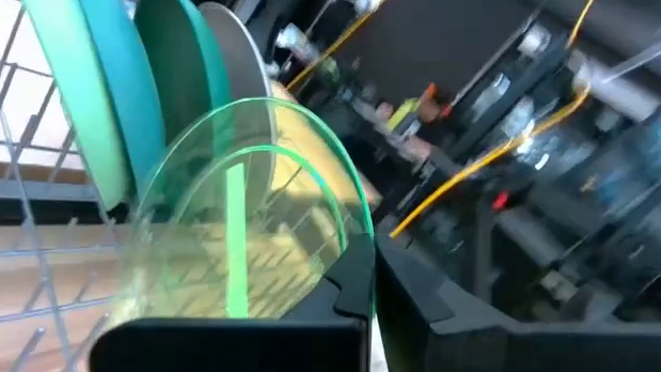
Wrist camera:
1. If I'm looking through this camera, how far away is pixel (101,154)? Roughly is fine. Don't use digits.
ten inches
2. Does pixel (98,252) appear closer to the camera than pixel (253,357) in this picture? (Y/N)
N
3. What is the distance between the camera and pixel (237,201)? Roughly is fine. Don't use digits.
six inches
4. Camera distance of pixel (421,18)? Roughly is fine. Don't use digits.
one hundred twenty-seven inches
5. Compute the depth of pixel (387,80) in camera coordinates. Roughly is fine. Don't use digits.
one hundred thirty-one inches
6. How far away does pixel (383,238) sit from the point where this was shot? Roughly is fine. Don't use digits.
four inches
